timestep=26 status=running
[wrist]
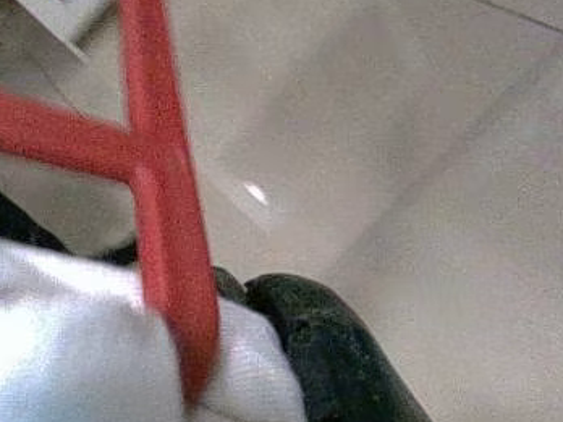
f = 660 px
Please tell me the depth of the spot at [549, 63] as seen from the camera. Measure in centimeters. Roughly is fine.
Approx. 84 cm

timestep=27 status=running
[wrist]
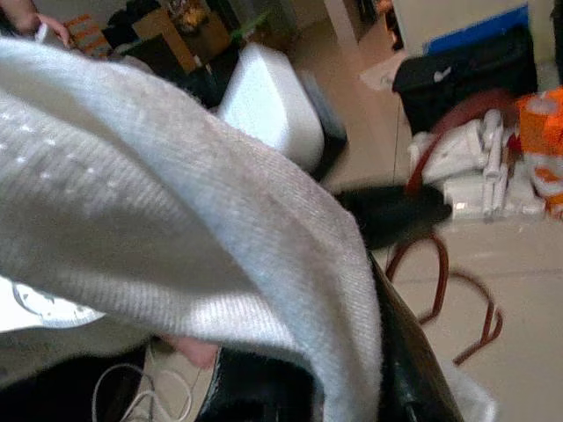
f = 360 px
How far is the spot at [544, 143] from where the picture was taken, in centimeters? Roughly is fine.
Approx. 84 cm

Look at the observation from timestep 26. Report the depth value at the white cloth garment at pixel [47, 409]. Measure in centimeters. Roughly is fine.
Approx. 6 cm

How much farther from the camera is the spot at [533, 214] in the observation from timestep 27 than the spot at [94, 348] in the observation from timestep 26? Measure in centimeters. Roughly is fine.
85 cm

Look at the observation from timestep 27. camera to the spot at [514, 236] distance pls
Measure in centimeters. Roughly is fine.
Approx. 92 cm

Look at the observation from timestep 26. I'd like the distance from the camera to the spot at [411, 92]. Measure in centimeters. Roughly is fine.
Approx. 90 cm

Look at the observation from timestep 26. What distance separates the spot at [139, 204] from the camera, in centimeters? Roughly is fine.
Approx. 7 cm

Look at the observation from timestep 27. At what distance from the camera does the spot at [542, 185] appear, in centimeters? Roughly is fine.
Approx. 90 cm

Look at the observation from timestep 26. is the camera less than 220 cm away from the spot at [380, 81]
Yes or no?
Yes

